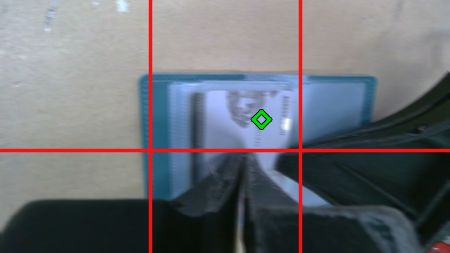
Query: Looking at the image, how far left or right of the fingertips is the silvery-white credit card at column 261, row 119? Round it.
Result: Roughly 1 centimeter right for the silvery-white credit card at column 261, row 119.
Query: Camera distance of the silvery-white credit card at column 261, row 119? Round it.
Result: Close to 16 centimeters.
